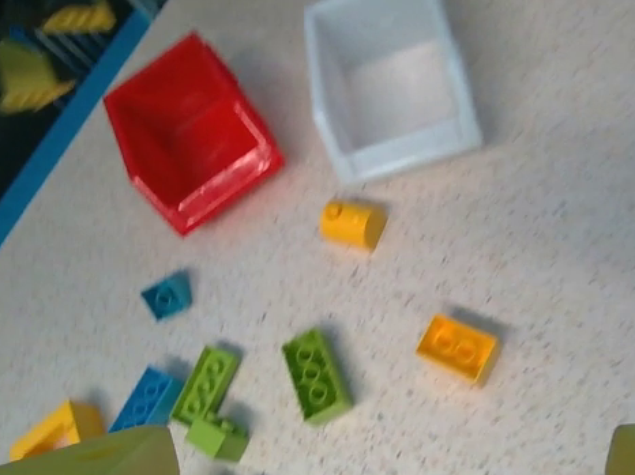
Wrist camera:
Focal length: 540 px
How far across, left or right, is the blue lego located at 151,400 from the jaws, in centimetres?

left by 18.7

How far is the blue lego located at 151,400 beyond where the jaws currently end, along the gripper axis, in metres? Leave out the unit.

0.260

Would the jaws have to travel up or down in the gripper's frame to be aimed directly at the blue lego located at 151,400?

down

